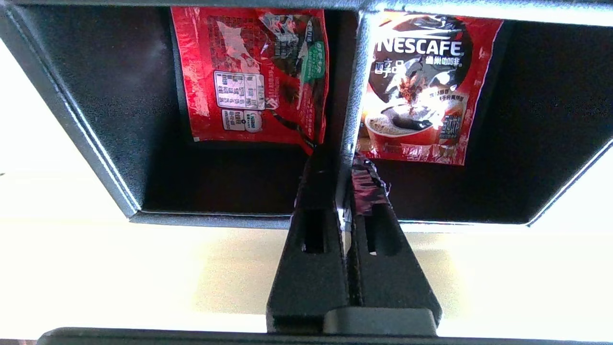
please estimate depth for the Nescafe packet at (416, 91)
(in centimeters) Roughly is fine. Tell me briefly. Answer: Estimated at 18 cm.
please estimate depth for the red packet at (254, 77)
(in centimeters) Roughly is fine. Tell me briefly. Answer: Estimated at 17 cm.
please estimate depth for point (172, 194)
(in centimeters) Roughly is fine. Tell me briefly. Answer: Estimated at 16 cm.
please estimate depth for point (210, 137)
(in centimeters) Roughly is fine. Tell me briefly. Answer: Estimated at 19 cm.
